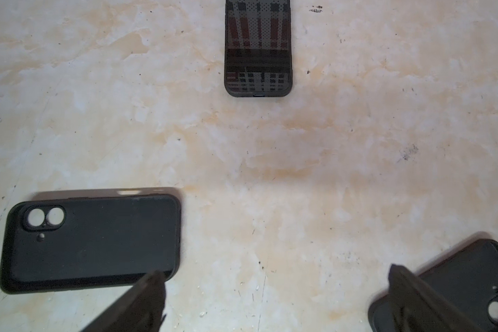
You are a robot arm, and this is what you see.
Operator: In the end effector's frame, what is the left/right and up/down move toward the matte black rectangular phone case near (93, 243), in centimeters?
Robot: left: 16.9; down: 7.7
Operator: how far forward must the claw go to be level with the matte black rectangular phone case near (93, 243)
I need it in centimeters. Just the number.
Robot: 9.6
